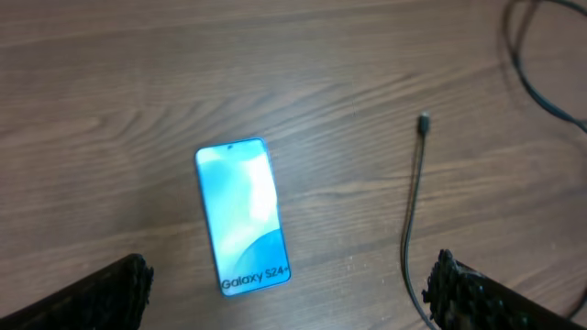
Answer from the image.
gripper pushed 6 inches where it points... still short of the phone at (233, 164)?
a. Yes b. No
a

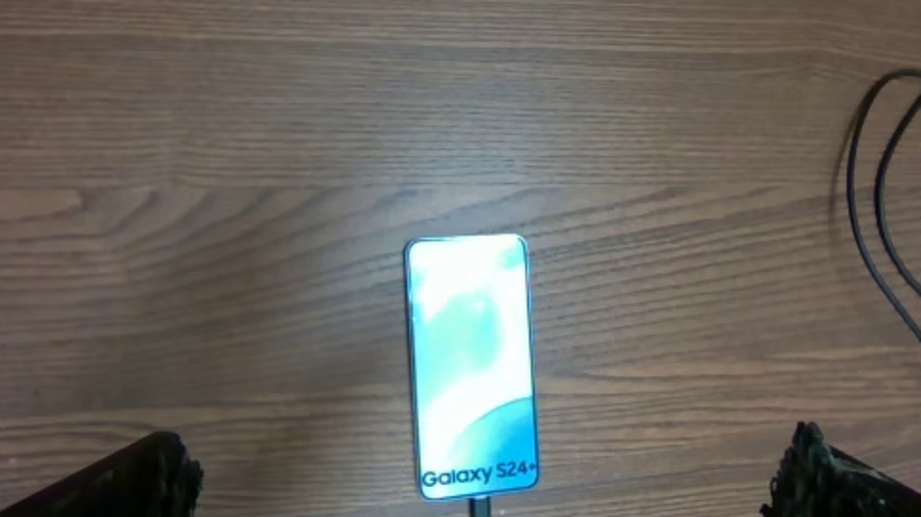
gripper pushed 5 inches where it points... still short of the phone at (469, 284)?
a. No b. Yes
b

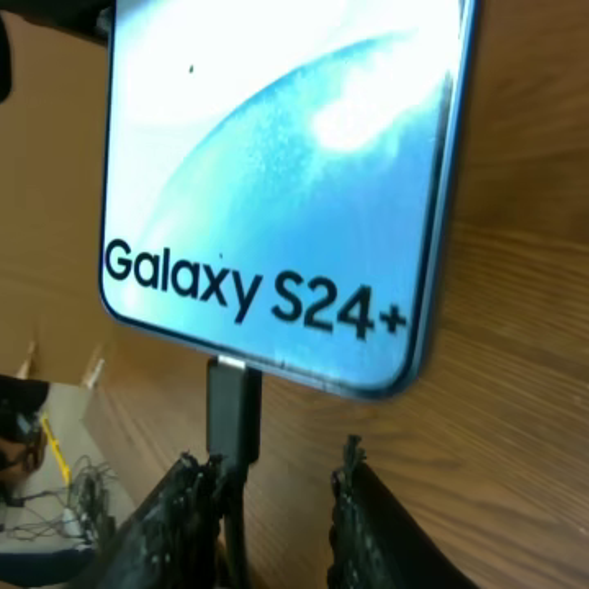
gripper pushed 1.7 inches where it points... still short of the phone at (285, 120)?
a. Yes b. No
b

